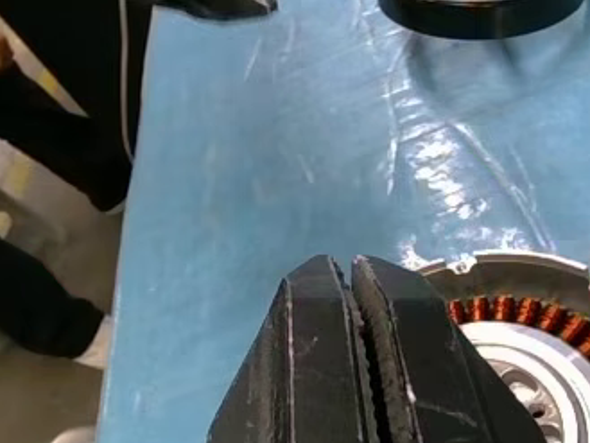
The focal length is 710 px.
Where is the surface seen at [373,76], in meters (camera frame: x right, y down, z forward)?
(0.034, -0.062, 0.307)

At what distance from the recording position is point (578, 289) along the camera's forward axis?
173 millimetres

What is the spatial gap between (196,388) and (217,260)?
0.177 ft

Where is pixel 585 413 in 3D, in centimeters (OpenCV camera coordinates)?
(6.2, 4.1, 15.3)

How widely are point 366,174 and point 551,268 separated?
0.339 ft

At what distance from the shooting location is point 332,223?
0.849 ft

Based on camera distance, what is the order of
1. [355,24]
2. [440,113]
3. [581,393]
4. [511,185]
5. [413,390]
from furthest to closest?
[355,24] → [440,113] → [511,185] → [581,393] → [413,390]

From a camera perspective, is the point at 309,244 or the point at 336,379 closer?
the point at 336,379

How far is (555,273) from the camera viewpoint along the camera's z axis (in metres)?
0.175

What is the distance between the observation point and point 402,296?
0.271ft

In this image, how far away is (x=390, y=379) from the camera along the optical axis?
7.2 cm

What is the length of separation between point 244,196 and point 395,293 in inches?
8.26

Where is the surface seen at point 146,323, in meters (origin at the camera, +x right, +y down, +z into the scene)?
(-0.055, 0.039, 0.265)

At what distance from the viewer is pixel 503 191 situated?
23.7cm

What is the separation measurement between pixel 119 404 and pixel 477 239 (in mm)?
134

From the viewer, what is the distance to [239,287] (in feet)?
0.843

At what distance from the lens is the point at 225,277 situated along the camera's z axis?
0.264 meters

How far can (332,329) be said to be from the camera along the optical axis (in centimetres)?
7.7

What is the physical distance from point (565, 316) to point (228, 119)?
7.69 inches

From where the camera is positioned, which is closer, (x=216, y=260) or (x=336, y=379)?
(x=336, y=379)

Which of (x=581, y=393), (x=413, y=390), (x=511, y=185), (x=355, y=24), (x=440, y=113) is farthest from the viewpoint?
(x=355, y=24)

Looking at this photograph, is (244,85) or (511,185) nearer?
(511,185)

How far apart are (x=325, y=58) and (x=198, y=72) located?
76 millimetres
